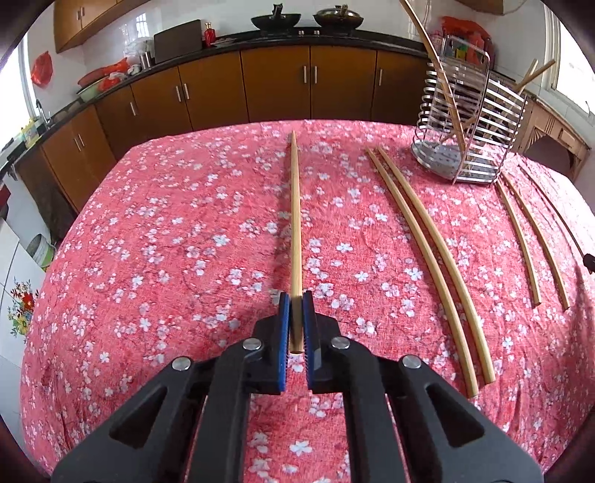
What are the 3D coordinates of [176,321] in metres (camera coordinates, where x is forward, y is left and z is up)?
(0.126, 0.077, -0.051)

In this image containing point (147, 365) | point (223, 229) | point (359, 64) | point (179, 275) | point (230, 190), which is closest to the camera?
point (147, 365)

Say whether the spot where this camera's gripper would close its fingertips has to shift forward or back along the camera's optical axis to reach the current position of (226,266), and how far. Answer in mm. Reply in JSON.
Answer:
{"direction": "forward", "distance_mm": 22}

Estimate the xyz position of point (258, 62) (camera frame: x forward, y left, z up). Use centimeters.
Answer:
(95.5, 20.8, 97.2)

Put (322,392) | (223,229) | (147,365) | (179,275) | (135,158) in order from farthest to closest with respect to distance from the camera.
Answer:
(135,158) > (223,229) > (179,275) > (147,365) > (322,392)

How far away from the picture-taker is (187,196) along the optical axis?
8.08 inches

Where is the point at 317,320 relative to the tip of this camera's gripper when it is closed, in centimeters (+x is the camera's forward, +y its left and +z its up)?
(-3.3, -0.9, 0.0)

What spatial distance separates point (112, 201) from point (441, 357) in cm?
34.8

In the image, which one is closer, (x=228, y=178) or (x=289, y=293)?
(x=289, y=293)

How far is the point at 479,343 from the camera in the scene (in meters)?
0.10

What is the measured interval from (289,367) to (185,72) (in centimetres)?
147.6

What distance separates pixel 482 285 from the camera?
0.432ft

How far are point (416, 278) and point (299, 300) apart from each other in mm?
83

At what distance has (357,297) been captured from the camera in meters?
0.14

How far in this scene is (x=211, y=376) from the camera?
6.7cm

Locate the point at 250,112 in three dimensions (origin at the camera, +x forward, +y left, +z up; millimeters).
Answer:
(1200, 275, 772)

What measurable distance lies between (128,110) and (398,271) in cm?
174.3

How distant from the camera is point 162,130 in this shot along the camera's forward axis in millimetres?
1215

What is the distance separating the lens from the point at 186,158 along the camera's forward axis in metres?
0.25

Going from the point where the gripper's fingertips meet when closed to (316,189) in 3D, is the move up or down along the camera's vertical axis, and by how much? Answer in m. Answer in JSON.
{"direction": "up", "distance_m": 0.082}

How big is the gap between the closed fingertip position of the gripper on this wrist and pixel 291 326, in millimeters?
18

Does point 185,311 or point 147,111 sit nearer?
point 185,311

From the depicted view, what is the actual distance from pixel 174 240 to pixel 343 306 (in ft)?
0.45

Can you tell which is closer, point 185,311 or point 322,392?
point 322,392

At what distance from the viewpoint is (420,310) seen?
0.13m

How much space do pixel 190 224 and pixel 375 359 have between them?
17.0 cm

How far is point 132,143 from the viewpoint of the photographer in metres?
1.25
